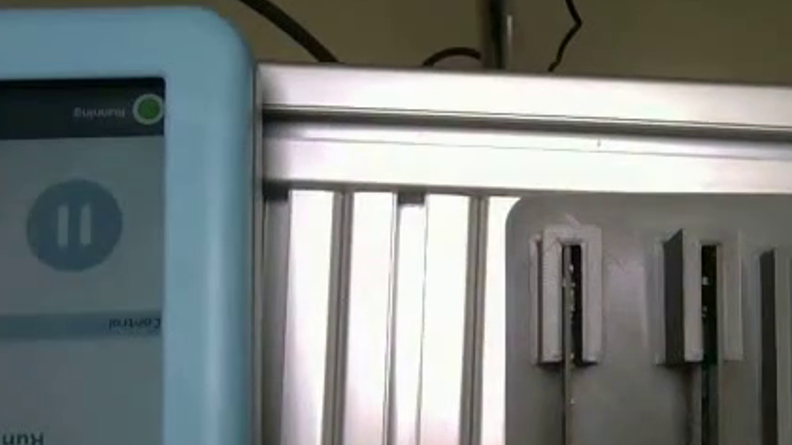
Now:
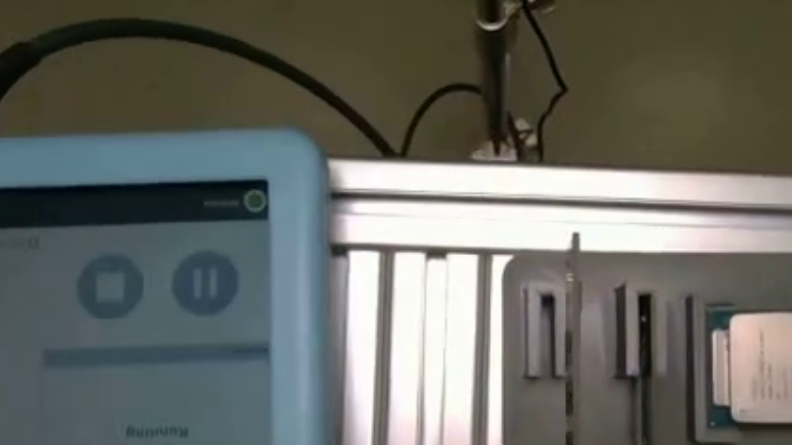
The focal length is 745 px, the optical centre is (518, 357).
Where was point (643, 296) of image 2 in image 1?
[708, 249]
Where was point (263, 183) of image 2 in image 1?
[159, 83]
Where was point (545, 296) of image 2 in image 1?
[570, 247]
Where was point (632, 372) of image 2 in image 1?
[693, 356]
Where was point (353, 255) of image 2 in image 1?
[296, 197]
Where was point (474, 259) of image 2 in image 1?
[463, 202]
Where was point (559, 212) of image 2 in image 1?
[582, 140]
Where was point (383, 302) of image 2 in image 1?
[340, 261]
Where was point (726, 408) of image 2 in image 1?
out of view
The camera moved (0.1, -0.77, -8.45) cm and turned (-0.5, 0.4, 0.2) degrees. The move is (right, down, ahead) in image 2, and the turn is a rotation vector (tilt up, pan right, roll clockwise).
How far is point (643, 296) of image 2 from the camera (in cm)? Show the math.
Match in image 1: (708, 249)
Lens distortion: small
Without the rotation = (708, 249) rotated by (0.5, -0.4, -0.2) degrees = (702, 242)
Disparity in x = 702 − 643 = 59 px
Pixels from centre = 702 − 518 = 184 px
Depth = (focal length × move right − pixels from centre × move ahead) / disparity = (745 × 0.1 − 184 × (-8.45)) / 59 = (74.5 − (-1554.8)) / 59 = 1629.3 / 59 = 27.6 cm
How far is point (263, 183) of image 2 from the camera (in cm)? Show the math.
Match in image 1: (159, 83)
Lens distortion: small
Without the rotation = (159, 83) rotated by (0.5, -0.4, -0.2) degrees = (150, 76)
Disparity in x = 150 − 263 = -113 px
Pixels from centre = 150 − 518 = -368 px
Depth = (focal length × move right − pixels from centre × move ahead) / disparity = (745 × 0.1 − (-368) × (-8.45)) / (-113) = (74.5 − 3109.6) / (-113) = -3035.1 / (-113) = 26.9 cm
